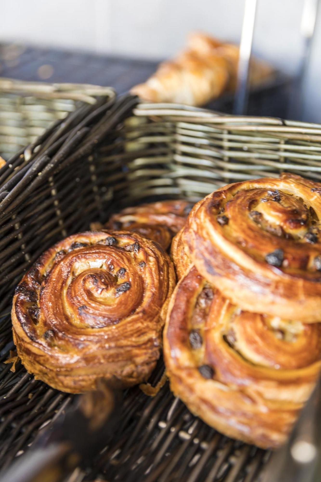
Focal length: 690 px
- the golden glazed pastry seen at (94,310) physical width: 10.7 centimeters
- deeper object, the golden glazed pastry seen at (94,310) vs the blurred croissant in background seen at (199,73): the blurred croissant in background
- length of the blurred croissant in background seen at (199,73): 14.5 centimeters
